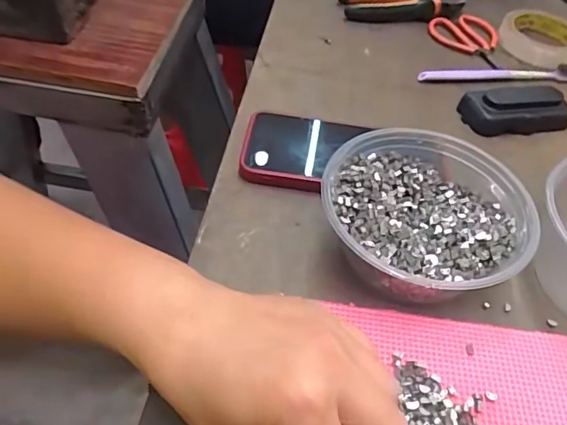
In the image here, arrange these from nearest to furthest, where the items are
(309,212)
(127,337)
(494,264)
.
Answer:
(127,337) → (494,264) → (309,212)

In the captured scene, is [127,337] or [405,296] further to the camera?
[405,296]

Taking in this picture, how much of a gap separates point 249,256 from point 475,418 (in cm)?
17.5

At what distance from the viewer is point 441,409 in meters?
0.251

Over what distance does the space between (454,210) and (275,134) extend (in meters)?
0.165

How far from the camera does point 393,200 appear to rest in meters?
0.333

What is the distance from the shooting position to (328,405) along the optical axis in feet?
0.597

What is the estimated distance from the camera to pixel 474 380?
26.9 cm

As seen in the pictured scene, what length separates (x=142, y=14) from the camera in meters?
0.610

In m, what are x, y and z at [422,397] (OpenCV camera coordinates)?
(0.075, 0.100, 0.253)

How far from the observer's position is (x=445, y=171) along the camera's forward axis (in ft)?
1.167

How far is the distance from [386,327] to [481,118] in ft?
0.849

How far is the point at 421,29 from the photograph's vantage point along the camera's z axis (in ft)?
1.885

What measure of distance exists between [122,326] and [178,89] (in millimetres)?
665

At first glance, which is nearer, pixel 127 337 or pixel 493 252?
pixel 127 337

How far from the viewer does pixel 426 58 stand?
527 millimetres

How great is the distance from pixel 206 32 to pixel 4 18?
0.306m

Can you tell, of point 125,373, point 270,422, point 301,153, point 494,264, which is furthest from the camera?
point 125,373

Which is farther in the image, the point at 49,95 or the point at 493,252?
the point at 49,95

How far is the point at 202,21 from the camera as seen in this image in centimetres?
75.7

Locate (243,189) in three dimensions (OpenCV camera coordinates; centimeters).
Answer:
(-3.0, -1.8, 37.9)

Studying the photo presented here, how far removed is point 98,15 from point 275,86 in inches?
10.54

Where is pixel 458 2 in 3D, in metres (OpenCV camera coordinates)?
(0.214, -0.255, 0.589)
